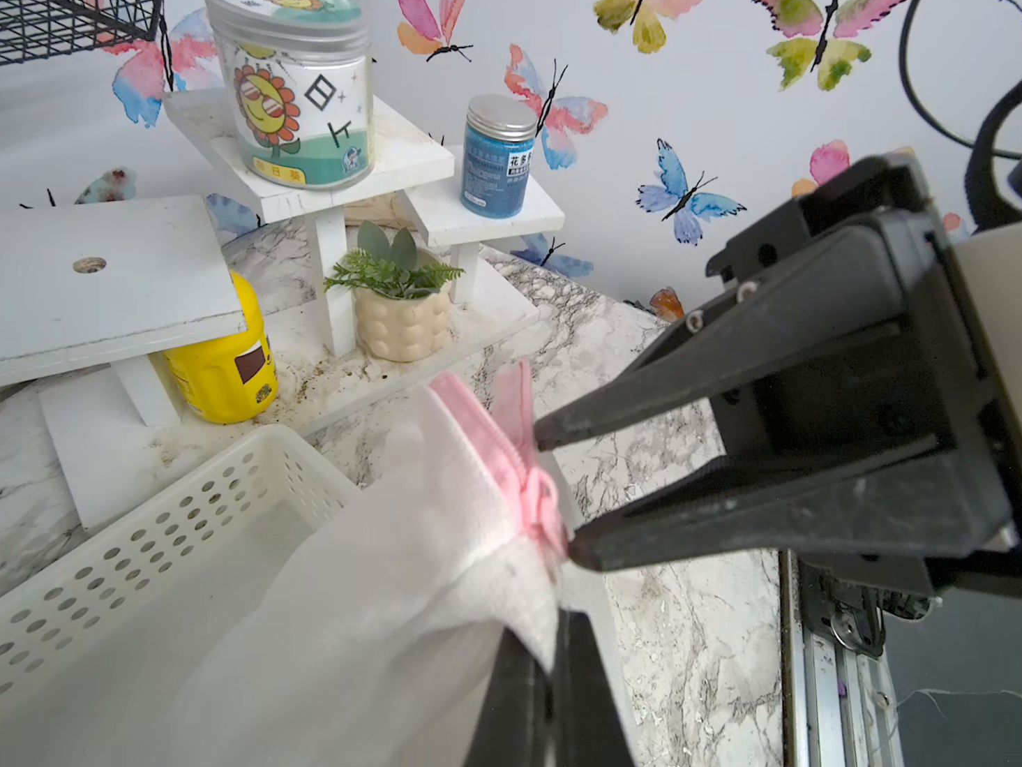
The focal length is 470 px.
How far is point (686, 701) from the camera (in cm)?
37.2
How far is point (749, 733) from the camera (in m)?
0.37
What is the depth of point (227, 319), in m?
0.31
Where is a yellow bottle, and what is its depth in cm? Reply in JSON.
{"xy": [221, 370], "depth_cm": 37.0}
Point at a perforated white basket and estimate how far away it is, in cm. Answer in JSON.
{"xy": [40, 689], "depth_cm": 28.7}
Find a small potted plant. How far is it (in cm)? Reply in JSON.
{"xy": [393, 274], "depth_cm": 43.6}
